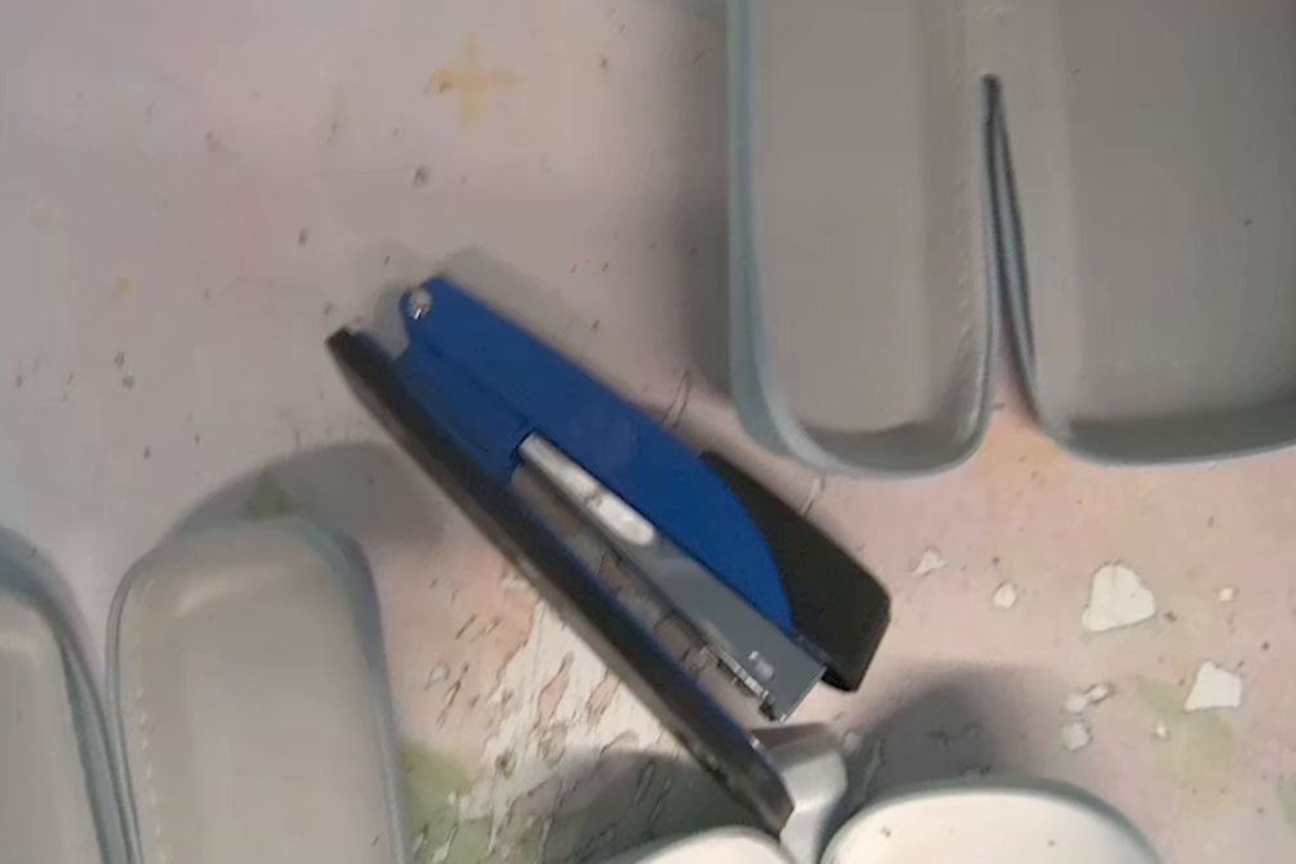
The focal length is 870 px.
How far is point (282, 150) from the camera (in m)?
0.25
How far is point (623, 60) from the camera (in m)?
0.25
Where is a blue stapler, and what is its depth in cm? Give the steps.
Pixel: (725, 607)
Edges: (418, 286), (807, 690)
Span in the image = sqrt((807 - 418)**2 + (690 - 286)**2) = 561 px
True span ~ 13.9 cm
Distance from the camera = focal length * true span / span in the image = 870 * 13.9 / 561 = 21.6 cm
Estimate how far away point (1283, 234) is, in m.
0.22
